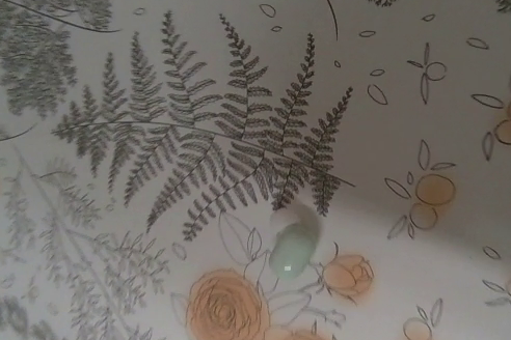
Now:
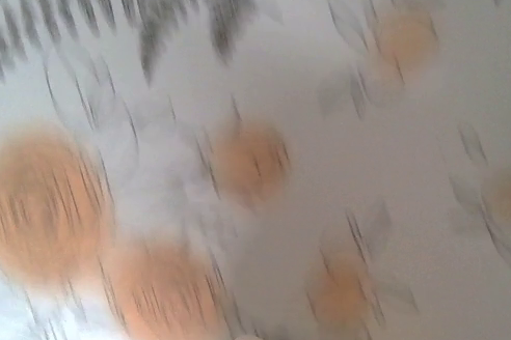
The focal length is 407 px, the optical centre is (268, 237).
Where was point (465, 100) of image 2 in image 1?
[478, 222]
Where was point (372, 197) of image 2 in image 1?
[428, 289]
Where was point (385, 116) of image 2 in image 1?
[428, 238]
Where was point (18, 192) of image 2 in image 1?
[211, 303]
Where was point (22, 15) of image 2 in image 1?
[204, 202]
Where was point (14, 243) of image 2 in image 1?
[211, 334]
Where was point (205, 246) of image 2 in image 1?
[327, 327]
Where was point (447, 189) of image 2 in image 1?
[476, 279]
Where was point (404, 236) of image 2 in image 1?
[453, 312]
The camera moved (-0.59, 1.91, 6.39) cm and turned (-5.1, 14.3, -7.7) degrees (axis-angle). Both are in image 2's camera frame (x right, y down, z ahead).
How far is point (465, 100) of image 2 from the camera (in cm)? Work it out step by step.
Same point in image 1: (478, 222)
Lens distortion: small
Without the rotation = (478, 222) rotated by (5.1, -14.3, 7.7) degrees = (365, 208)
Parallax in y = 208 - 100 = 108 px
Pixels from centre = 208 - 237 = -29 px
Depth = (focal length * move down - pixels from centre * move ahead) / parallax = (407 * 1.91 - (-29) * 6.39) / 108 = (777.37 - (-185.31)) / 108 = 962.68 / 108 = 8.9 cm
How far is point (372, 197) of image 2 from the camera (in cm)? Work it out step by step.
Same point in image 1: (428, 289)
Lens distortion: small
Without the rotation = (428, 289) rotated by (5.1, -14.3, 7.7) degrees = (313, 263)
Parallax in y = 263 - 197 = 66 px
Pixels from centre = 263 - 237 = 26 px
Depth = (focal length * move down - pixels from centre * move ahead) / parallax = (407 * 1.91 - 26 * 6.39) / 66 = (777.37 - 166.14) / 66 = 611.23 / 66 = 9.3 cm
